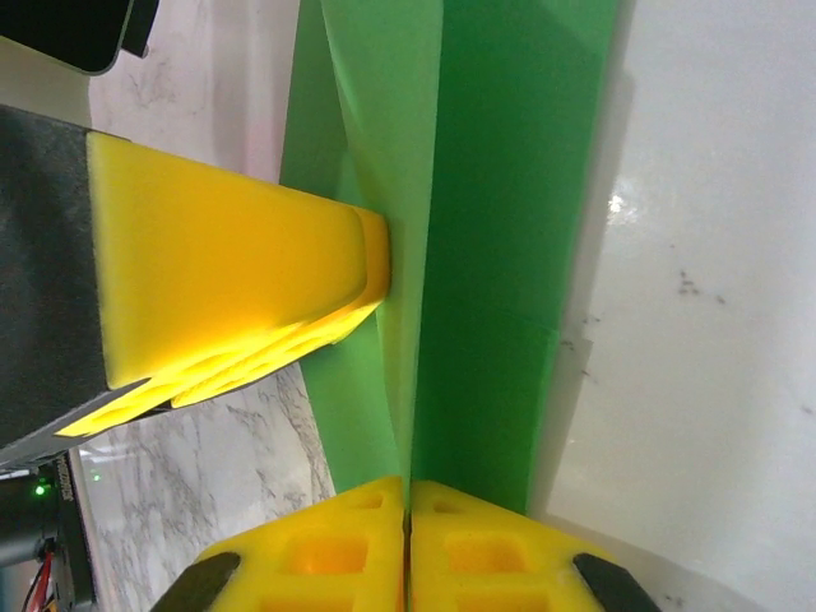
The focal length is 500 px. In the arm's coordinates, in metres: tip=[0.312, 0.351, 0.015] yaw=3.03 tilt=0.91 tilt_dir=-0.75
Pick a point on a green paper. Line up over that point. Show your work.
Green paper: at (510, 255)
Where the gripper would land: (437, 495)
Gap right in the picture ≈ 0.019 m
Gap up in the picture ≈ 0.044 m
Picture right, in the arm's axes = (cos(yaw), sin(yaw)) = (cos(3.03), sin(3.03)) = (-0.994, 0.111)
Picture up, in the arm's axes = (-sin(yaw), cos(yaw)) = (-0.111, -0.994)
Move = gap right * picture right + gap up * picture up = 0.019 * (-0.994, 0.111) + 0.044 * (-0.111, -0.994) = (-0.024, -0.042) m
Target = tip + move = (0.312, 0.351) + (-0.024, -0.042) = (0.288, 0.309) m
Distance to move = sqrt((-0.024)^2 + (-0.042)^2) = 0.048 m
Lined up before the move (within 0.02 m)? 0.048 >= 0.02, so no
